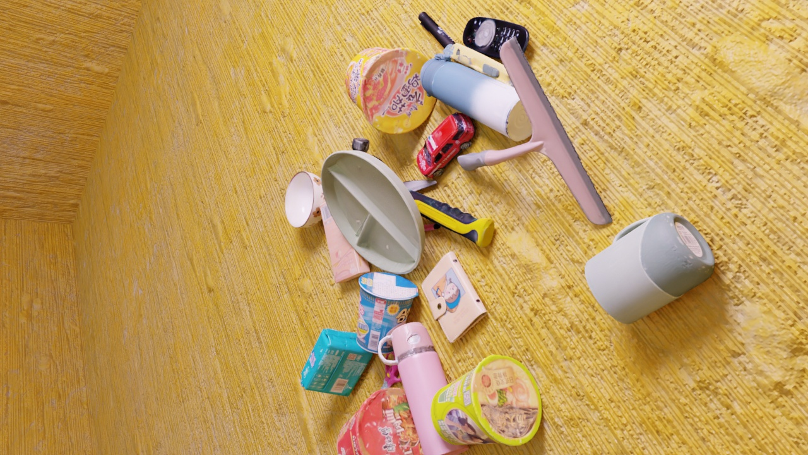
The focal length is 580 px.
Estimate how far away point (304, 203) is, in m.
1.140
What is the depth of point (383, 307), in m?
0.896
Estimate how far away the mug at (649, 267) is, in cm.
62.2
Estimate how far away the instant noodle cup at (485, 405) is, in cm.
76.6
